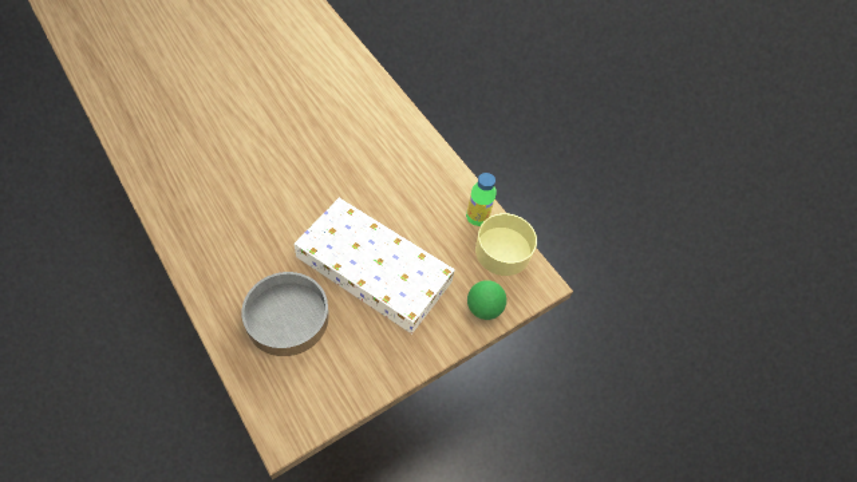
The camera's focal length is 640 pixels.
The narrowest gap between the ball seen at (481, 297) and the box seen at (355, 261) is 4.0 cm.
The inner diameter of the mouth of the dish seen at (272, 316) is 12.9 cm.
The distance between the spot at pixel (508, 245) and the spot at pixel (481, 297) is 16.3 cm.
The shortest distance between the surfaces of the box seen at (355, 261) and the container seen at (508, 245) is 6.6 cm.
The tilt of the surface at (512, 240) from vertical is 89°.
